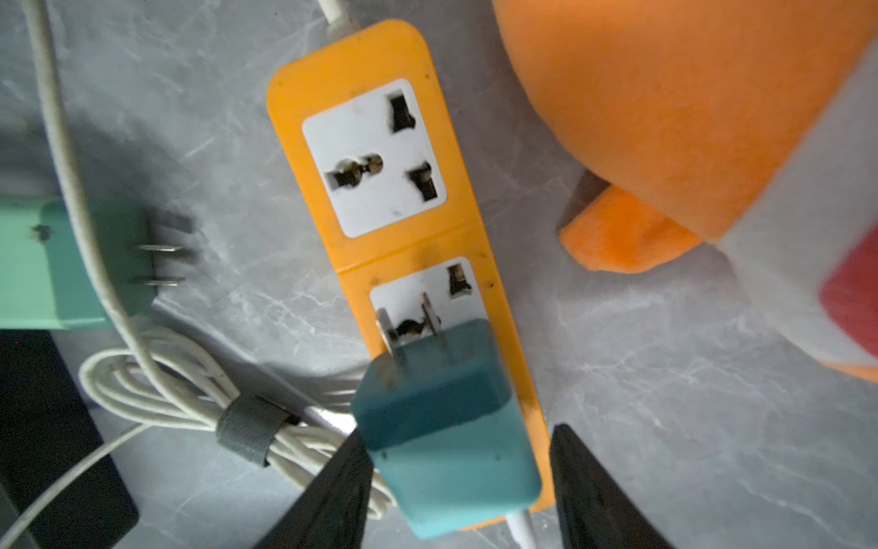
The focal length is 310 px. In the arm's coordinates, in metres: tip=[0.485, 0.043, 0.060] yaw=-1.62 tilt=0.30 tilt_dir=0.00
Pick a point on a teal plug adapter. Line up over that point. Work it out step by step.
Teal plug adapter: at (446, 413)
Spot straight below the gripper: (454, 442)
Offset right in the picture ≈ -0.001 m
Offset up in the picture ≈ 0.020 m
Picture right, in the arm's axes = (cos(yaw), sin(yaw)) = (cos(-1.62), sin(-1.62)) = (-0.049, -0.999)
Picture up, in the arm's axes = (-sin(yaw), cos(yaw)) = (0.999, -0.049)
Move = offset right × picture right + offset up × picture up = -0.001 × (-0.049, -0.999) + 0.020 × (0.999, -0.049) = (0.020, 0.000) m
Goal = tip + move = (0.485, 0.043) + (0.020, 0.000) = (0.505, 0.043) m
Length of the move = √(0.020² + 0.000²) = 0.02000 m
Lined up before moving (within 0.02 m)? 0.02000 ≥ 0.02, so no
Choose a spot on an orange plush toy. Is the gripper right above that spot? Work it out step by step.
Orange plush toy: at (666, 119)
Spot straight below the gripper: (454, 442)
Offset right in the picture ≈ 0.048 m
Offset up in the picture ≈ 0.085 m
Picture right, in the arm's axes = (cos(yaw), sin(yaw)) = (cos(-1.62), sin(-1.62)) = (-0.049, -0.999)
Picture up, in the arm's axes = (-sin(yaw), cos(yaw)) = (0.999, -0.049)
Move = offset right × picture right + offset up × picture up = 0.048 × (-0.049, -0.999) + 0.085 × (0.999, -0.049) = (0.083, -0.052) m
Goal = tip + move = (0.485, 0.043) + (0.083, -0.052) = (0.568, -0.009) m
Length of the move = √(0.083² + (-0.052)²) = 0.098 m
Lined up (within 0.02 m)? 0.098 ≥ 0.02, so no
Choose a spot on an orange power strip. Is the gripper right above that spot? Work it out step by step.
Orange power strip: at (351, 48)
Spot straight below the gripper: (454, 442)
Offset right in the picture ≈ -0.028 m
Offset up in the picture ≈ 0.107 m
Picture right, in the arm's axes = (cos(yaw), sin(yaw)) = (cos(-1.62), sin(-1.62)) = (-0.049, -0.999)
Picture up, in the arm's axes = (-sin(yaw), cos(yaw)) = (0.999, -0.049)
Move = offset right × picture right + offset up × picture up = -0.028 × (-0.049, -0.999) + 0.107 × (0.999, -0.049) = (0.108, 0.023) m
Goal = tip + move = (0.485, 0.043) + (0.108, 0.023) = (0.593, 0.066) m
Length of the move = √(0.108² + 0.023²) = 0.110 m
Lined up (within 0.02 m)? 0.110 ≥ 0.02, so no
